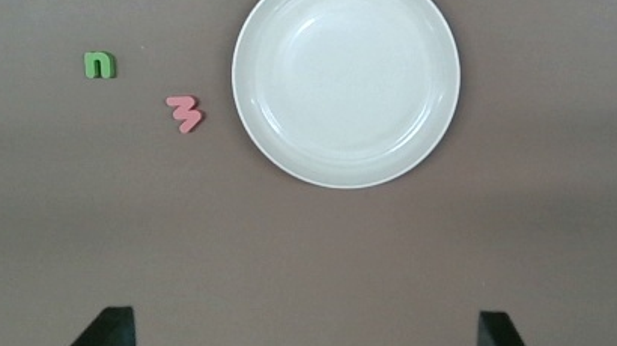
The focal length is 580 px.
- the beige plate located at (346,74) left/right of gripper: right
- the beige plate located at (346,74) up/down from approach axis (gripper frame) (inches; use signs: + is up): 2
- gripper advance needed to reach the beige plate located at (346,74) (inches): 15
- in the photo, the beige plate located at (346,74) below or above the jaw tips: above
